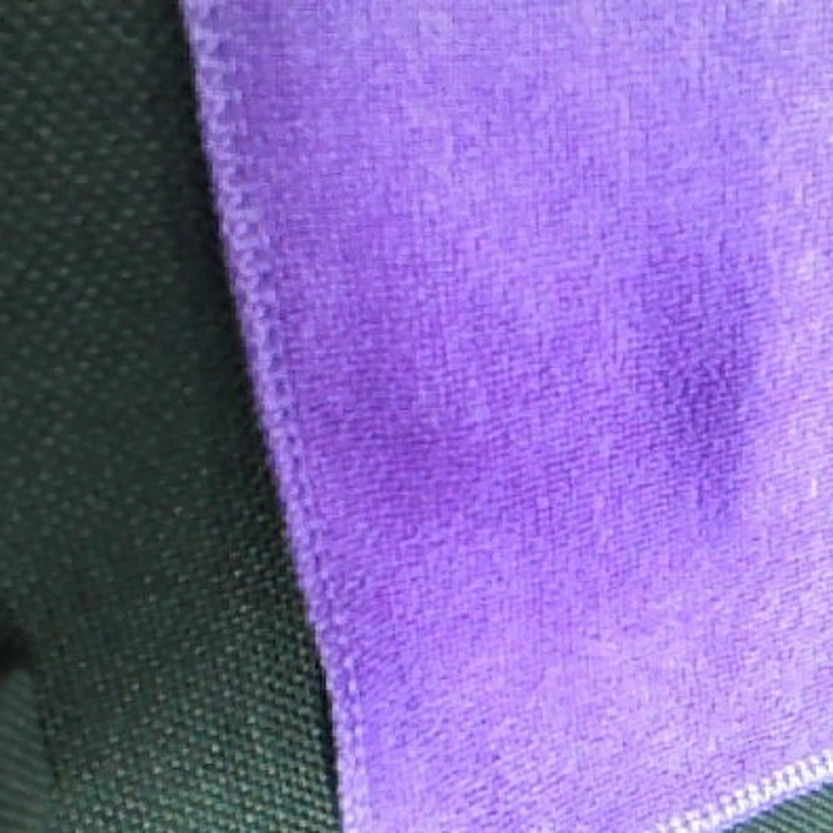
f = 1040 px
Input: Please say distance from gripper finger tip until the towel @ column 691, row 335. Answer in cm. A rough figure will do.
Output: approx. 6 centimeters
